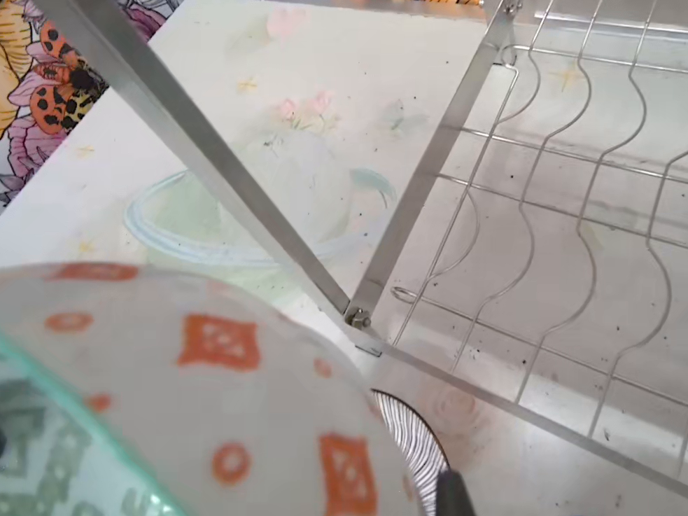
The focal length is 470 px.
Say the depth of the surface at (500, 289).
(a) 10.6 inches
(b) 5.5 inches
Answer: (a) 10.6 inches
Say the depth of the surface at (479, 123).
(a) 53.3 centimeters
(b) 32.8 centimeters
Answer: (b) 32.8 centimeters
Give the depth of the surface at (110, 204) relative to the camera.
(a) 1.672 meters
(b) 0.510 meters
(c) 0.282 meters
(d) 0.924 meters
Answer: (b) 0.510 meters
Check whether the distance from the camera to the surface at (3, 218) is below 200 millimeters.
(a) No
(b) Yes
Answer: (a) No
